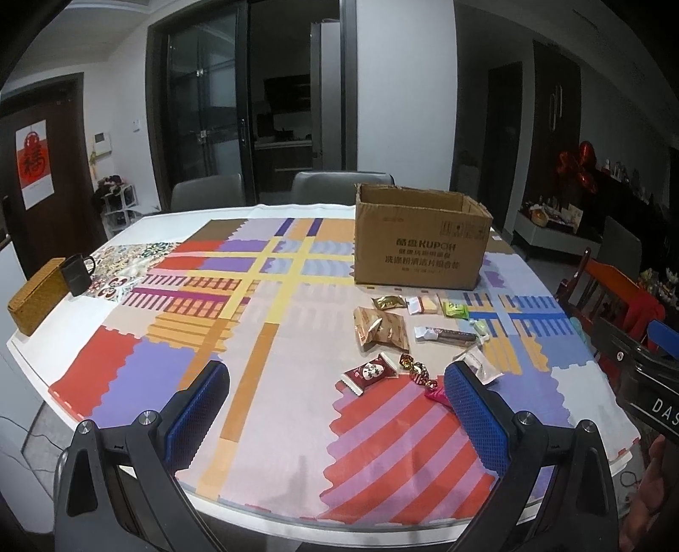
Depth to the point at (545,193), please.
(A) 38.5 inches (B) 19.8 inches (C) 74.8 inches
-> C
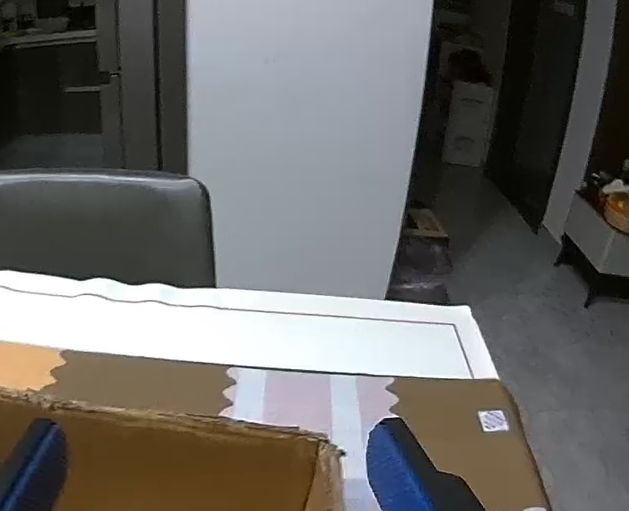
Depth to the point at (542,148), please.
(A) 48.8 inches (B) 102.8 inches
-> B
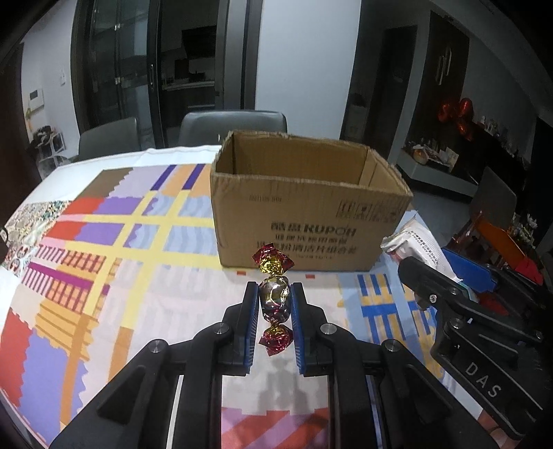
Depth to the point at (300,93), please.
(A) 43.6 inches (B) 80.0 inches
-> A
